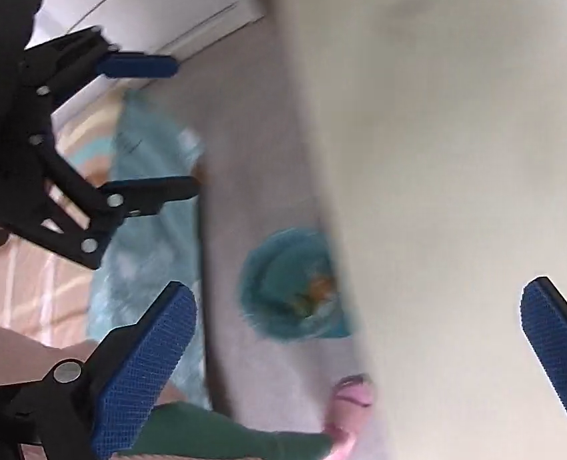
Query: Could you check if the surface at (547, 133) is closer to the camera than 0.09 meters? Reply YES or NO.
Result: NO
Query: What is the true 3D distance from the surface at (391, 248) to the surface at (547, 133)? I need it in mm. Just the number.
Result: 136
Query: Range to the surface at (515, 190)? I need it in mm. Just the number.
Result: 231
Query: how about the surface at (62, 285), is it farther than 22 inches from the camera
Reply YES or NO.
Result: YES
